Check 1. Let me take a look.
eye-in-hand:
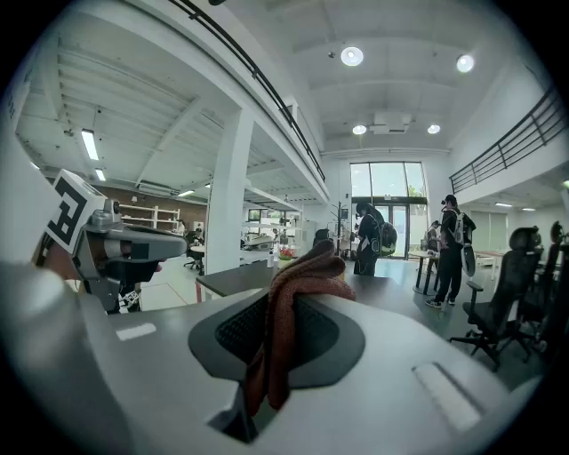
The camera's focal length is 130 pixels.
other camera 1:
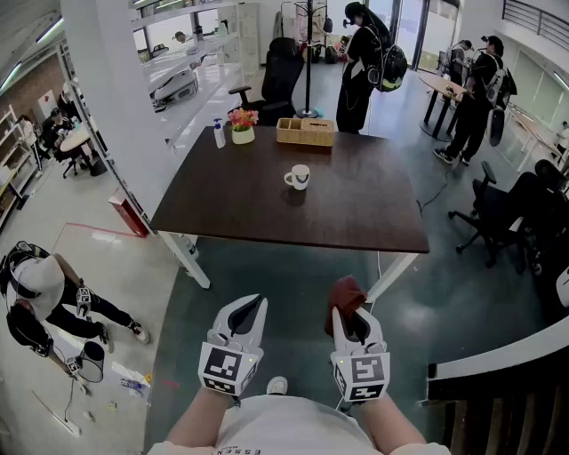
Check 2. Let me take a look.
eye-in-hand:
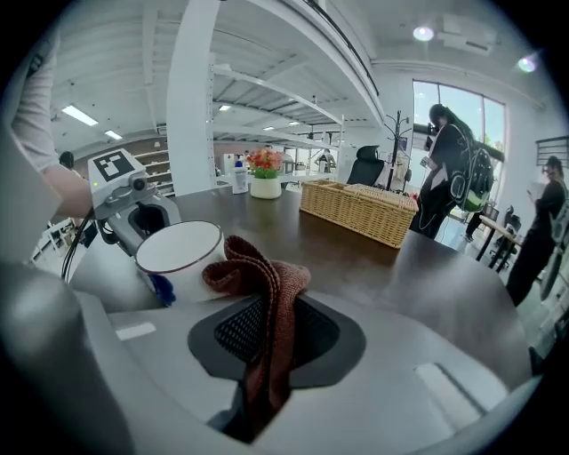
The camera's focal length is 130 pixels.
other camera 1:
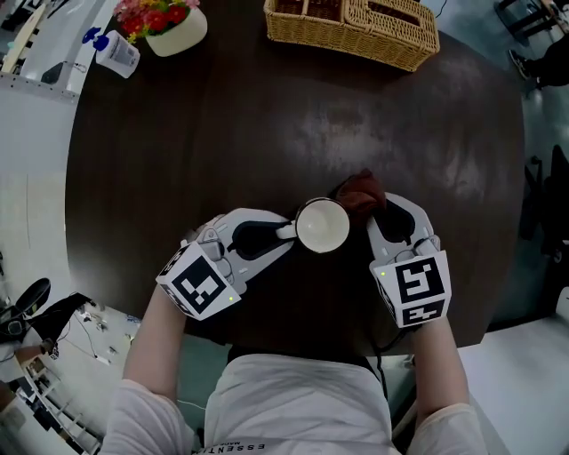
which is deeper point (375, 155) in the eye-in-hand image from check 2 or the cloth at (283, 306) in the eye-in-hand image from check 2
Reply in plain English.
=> Point (375, 155) in the eye-in-hand image from check 2.
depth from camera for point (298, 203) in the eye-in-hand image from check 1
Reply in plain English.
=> Approximately 6.13 m.
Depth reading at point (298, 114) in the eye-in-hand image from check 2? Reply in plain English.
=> 1.61 m from the camera.
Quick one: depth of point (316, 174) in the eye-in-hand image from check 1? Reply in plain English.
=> 3.71 m from the camera.
